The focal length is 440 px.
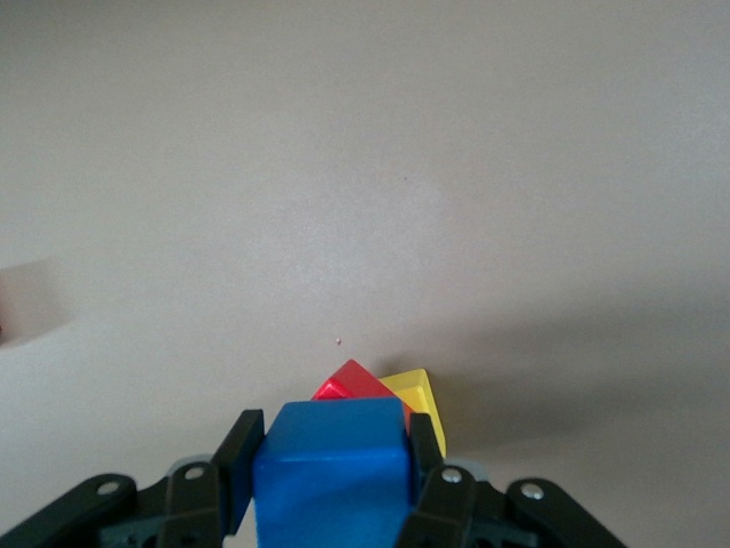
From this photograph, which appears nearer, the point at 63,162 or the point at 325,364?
the point at 325,364

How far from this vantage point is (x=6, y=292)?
0.334 meters

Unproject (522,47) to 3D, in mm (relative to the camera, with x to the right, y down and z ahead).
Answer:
(97, -143, 275)

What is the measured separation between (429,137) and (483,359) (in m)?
0.145

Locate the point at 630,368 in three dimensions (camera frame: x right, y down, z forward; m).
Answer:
(0.158, 0.056, 0.264)

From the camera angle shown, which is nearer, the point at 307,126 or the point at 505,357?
the point at 505,357

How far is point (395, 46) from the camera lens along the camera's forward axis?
0.288 meters

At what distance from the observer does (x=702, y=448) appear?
25.7 cm

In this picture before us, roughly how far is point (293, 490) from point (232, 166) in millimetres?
236

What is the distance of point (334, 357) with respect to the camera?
0.961 feet

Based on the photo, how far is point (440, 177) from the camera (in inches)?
11.13

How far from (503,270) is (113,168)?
28.4 cm

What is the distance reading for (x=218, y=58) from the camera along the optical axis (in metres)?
0.307

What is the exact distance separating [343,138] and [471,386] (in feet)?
0.593

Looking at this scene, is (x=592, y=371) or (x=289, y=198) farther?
(x=289, y=198)

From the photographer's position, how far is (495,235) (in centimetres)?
27.7

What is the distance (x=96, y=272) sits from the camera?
12.66 inches

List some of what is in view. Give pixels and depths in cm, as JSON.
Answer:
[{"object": "blue block", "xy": [331, 468], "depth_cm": 12.8}]
